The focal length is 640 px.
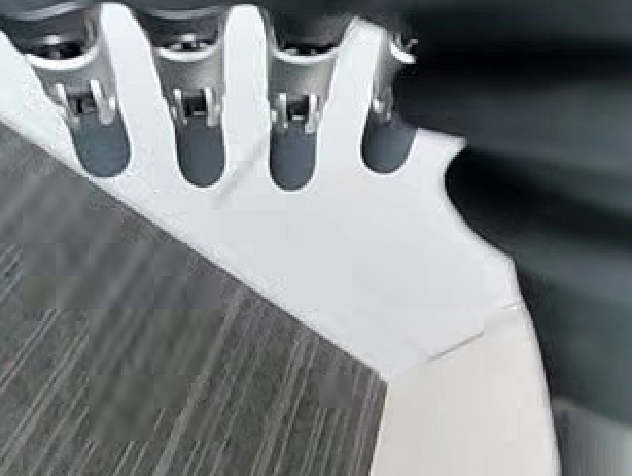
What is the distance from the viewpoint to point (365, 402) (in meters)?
0.902

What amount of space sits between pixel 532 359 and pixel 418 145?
27.1 cm

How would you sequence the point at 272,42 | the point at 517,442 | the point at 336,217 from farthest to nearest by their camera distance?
the point at 336,217
the point at 517,442
the point at 272,42

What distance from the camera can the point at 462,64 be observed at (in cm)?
6.3

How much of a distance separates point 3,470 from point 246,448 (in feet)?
0.879

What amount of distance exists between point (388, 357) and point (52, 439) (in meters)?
0.465

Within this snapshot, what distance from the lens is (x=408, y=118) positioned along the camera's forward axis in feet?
0.240

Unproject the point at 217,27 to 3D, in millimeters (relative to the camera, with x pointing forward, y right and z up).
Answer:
(153, -24, 50)

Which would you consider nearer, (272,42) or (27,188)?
(272,42)

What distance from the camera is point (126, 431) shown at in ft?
2.274

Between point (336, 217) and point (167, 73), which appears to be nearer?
point (167, 73)

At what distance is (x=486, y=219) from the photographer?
0.070m

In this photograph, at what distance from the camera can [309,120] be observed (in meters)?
0.169

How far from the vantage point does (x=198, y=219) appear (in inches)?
32.98

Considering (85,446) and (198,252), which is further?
(198,252)

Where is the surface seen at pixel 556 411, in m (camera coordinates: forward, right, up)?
(0.073, 0.027, -0.019)

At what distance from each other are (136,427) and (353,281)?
12.53 inches

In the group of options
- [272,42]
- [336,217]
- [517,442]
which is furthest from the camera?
[336,217]

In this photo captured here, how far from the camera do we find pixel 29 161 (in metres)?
0.776

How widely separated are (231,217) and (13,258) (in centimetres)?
25.9

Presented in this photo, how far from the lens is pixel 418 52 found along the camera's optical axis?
70 mm

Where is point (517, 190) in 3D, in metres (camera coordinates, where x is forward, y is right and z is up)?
(0.066, 0.020, 0.005)

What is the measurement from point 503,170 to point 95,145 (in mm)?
118
